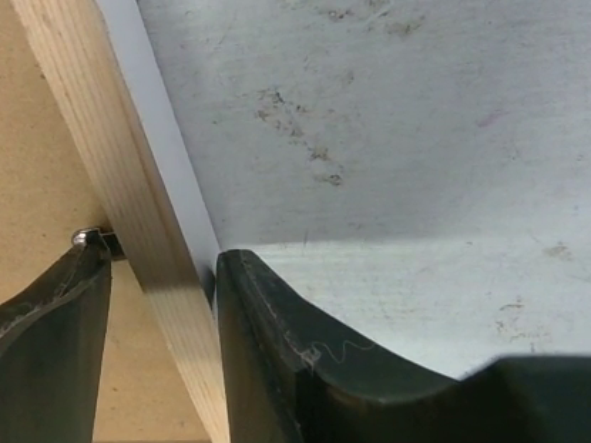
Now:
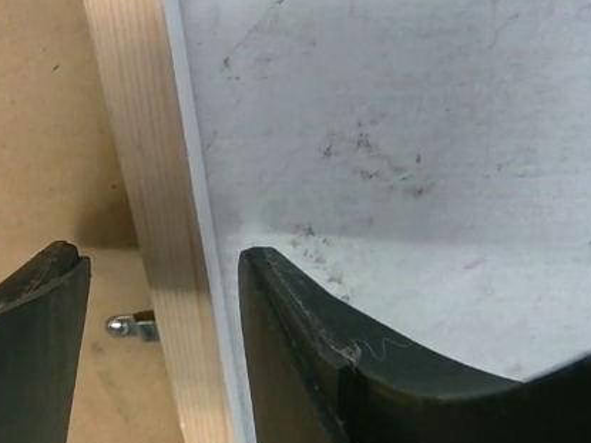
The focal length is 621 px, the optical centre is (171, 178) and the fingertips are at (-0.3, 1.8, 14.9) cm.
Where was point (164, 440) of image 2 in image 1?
[161, 364]
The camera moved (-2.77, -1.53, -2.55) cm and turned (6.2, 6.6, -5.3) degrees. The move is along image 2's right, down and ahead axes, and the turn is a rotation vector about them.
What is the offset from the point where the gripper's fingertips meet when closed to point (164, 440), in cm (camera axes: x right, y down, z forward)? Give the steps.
Same point in image 1: (161, 364)
Lens distortion: small
With the camera's turn undone = (161, 364) rotated by (-6.2, -6.6, 5.3) degrees = (66, 437)
Shift in x = 66 − 164 = -98 px
Pixels from centre = 66 − 171 = -105 px
Depth = (focal length × move right − pixels from centre × move ahead) / shift = (621 × (-2.77) − (-105) × (-2.55)) / (-98) = (-1720.17 − 267.75) / (-98) = -1987.92 / (-98) = 20.3 cm
Right of the camera = (x − centre x) × depth / focal length = (164 − 171) × 20.3 / 621 = -0.2 cm
Down from the camera = (y − centre y) × depth / focal length = (440 − 178) × 20.3 / 621 = 8.6 cm
From the fingertips = (right, down, depth) − fingertips = (-0.2, 8.6, 20.3) − (-0.3, 1.8, 14.9) = (0.1, 6.8, 5.4) cm
Would closing now pinch that exact spot? no
